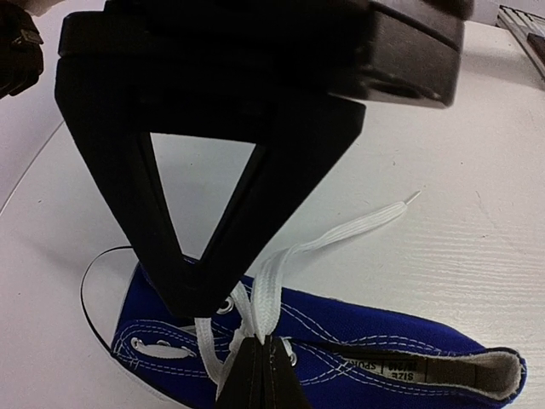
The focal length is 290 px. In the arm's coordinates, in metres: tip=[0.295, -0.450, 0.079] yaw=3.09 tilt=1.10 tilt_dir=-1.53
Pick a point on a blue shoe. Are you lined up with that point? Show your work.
Blue shoe: pixel (358, 357)
Where the gripper would land if lowered vertically: (290, 362)
Gap right in the picture ≈ 0.036 m
Gap up in the picture ≈ -0.004 m
Picture right, in the arm's axes = (cos(yaw), sin(yaw)) = (cos(3.09), sin(3.09)) = (-0.999, 0.052)
Picture up, in the arm's axes = (-sin(yaw), cos(yaw)) = (-0.052, -0.999)
Move = gap right × picture right + gap up × picture up = 0.036 × (-0.999, 0.052) + (-0.004) × (-0.052, -0.999) = (-0.036, 0.006) m
Target = tip + move = (0.295, -0.450) + (-0.036, 0.006) = (0.259, -0.444) m
Length of the move = √((-0.036)² + 0.006²) = 0.036 m
Lined up (within 0.02 m)? 0.036 ≥ 0.02, so no
